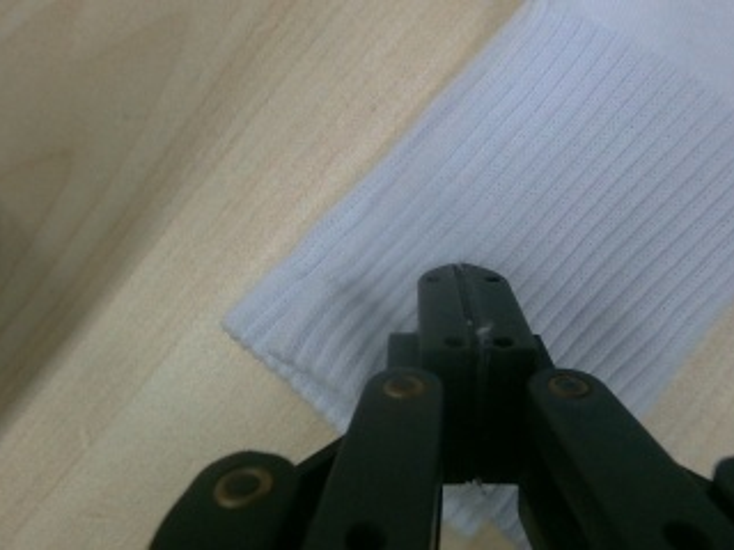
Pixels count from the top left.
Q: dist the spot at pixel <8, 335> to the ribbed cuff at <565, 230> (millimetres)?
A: Approx. 128 mm.
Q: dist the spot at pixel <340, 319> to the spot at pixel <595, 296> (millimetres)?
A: Approx. 54 mm.
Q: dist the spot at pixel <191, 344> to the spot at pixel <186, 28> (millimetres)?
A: Approx. 73 mm.
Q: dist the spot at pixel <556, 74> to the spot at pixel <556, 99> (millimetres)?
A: Approx. 8 mm.
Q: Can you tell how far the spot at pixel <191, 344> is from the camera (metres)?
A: Approx. 0.119 m.
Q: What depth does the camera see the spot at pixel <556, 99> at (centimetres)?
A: Approx. 10.3 cm.
